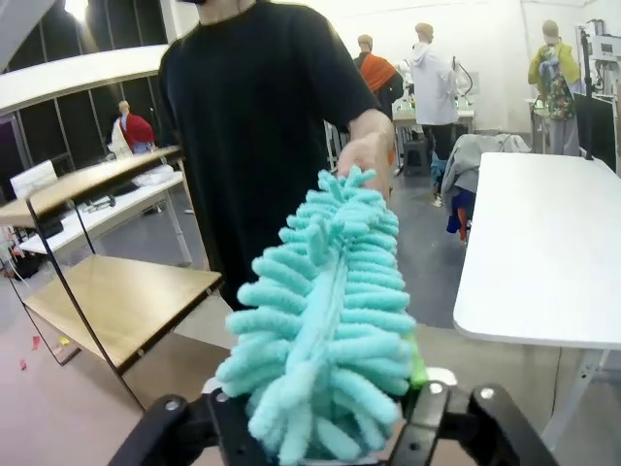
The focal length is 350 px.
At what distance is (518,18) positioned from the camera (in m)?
3.896

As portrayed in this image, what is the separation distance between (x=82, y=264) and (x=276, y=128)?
48.3 cm

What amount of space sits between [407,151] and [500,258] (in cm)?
315.5

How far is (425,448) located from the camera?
77 mm

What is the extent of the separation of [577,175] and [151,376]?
1403 mm

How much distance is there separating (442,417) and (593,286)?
0.638 metres

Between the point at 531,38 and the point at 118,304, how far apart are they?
6093 millimetres

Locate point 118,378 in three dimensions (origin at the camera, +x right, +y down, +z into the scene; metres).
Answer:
(-0.212, 0.149, 0.324)

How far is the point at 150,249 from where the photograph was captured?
125.82 inches

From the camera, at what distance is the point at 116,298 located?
18.11 inches

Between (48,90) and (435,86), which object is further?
(48,90)

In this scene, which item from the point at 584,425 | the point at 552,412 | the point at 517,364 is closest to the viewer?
the point at 584,425

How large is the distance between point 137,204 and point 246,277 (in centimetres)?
138.0

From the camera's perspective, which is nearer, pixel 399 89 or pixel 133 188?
pixel 133 188

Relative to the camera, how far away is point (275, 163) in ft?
2.067

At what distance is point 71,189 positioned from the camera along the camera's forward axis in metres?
0.290

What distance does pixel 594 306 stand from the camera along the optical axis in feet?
1.492

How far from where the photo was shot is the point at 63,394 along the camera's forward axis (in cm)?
49.9

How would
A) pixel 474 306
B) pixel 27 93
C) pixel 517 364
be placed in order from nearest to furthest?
pixel 474 306, pixel 517 364, pixel 27 93

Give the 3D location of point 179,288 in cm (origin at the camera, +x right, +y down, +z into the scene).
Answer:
(-18.3, 6.3, 45.7)

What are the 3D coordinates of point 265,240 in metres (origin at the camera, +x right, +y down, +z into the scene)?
(-0.093, -0.006, 0.702)

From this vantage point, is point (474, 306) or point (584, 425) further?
point (584, 425)

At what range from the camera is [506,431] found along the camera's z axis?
7.5 cm
